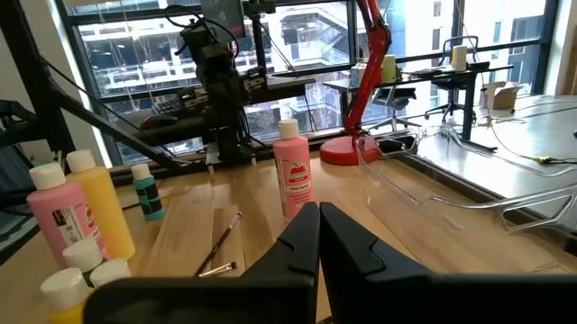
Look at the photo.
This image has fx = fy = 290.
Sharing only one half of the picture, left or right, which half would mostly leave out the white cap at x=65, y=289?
right

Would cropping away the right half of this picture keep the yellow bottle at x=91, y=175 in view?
yes

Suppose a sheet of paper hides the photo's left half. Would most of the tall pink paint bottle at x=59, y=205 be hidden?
yes

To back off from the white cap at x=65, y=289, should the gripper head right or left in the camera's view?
right

